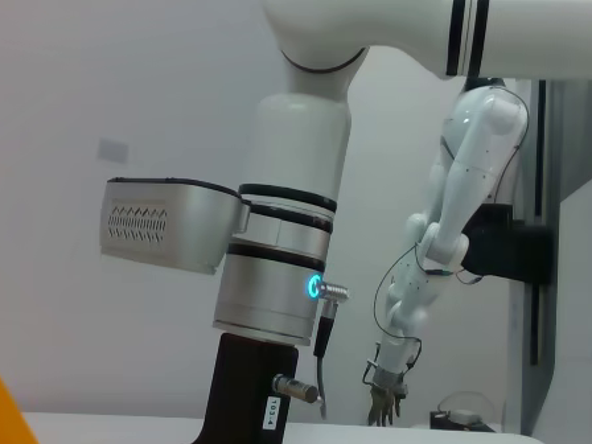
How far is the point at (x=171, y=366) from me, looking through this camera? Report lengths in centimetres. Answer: About 80.5 cm.
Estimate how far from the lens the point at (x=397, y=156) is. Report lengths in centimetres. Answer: About 262.0 cm.
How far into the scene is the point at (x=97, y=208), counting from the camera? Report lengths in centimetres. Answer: About 80.1 cm.
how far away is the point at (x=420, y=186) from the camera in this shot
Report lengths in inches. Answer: About 103.4 in.
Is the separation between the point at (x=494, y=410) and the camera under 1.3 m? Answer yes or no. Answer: No.
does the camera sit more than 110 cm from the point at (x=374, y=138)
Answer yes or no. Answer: Yes.
